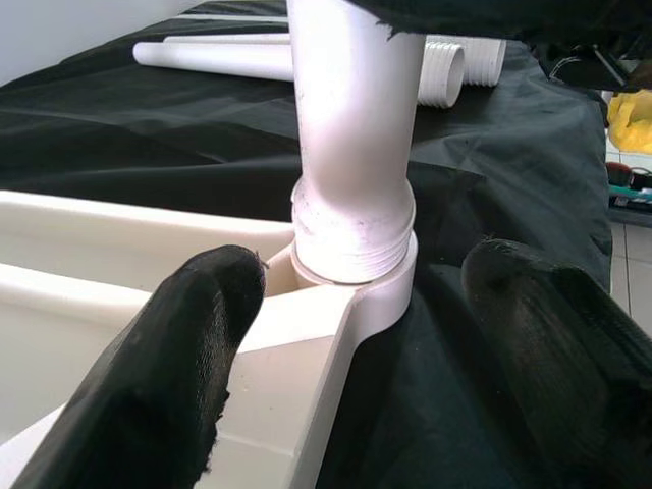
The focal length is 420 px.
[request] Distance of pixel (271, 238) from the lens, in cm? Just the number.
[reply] 20
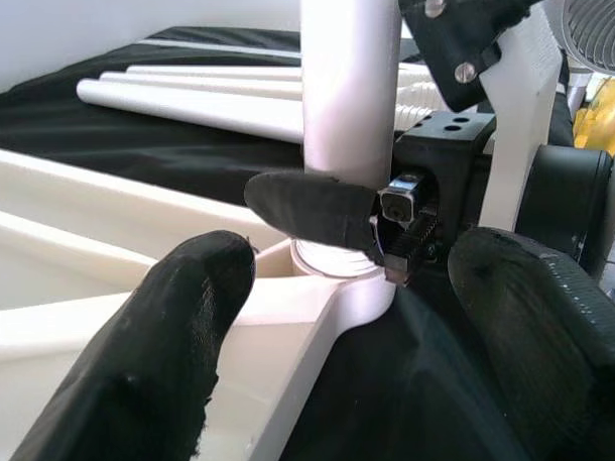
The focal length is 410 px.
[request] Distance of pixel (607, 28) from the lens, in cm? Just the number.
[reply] 48
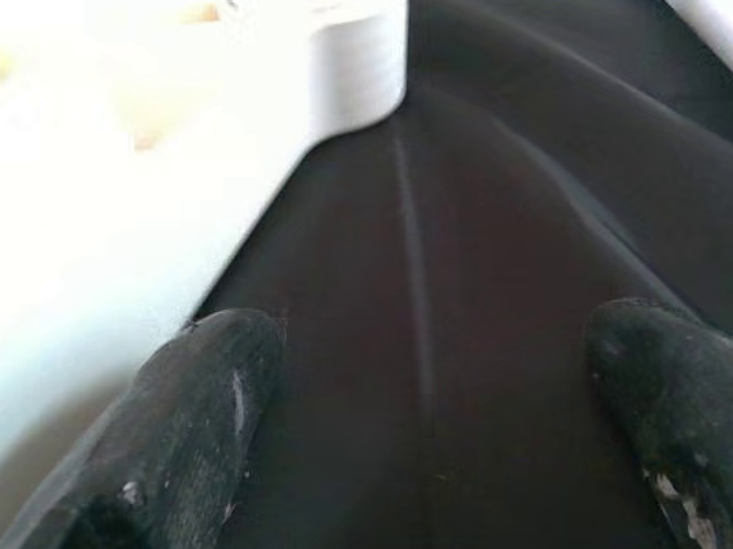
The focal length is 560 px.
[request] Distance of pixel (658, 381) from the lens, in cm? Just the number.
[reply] 7
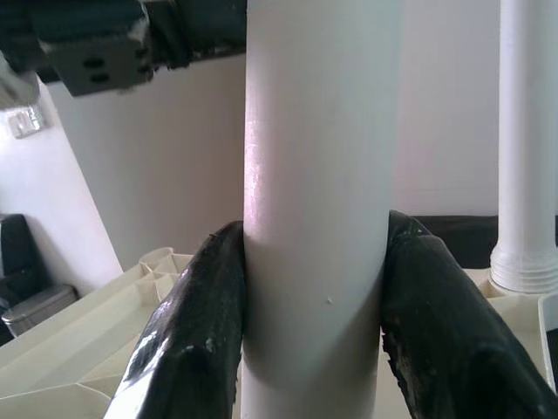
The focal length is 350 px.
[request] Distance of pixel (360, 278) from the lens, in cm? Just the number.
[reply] 7
